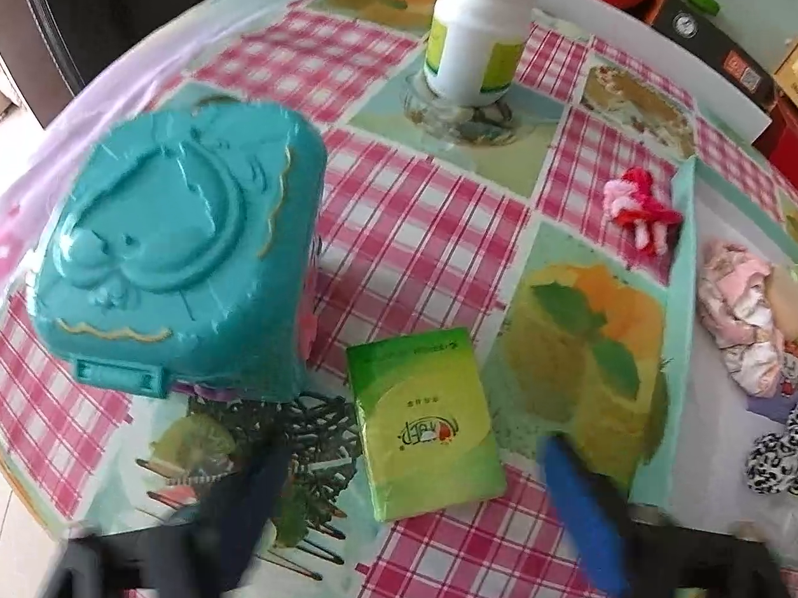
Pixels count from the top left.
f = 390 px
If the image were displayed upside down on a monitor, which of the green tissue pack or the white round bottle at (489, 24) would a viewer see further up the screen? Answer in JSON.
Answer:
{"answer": "the green tissue pack"}
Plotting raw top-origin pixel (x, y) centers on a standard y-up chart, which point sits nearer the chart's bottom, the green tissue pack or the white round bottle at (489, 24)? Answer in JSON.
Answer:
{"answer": "the white round bottle"}
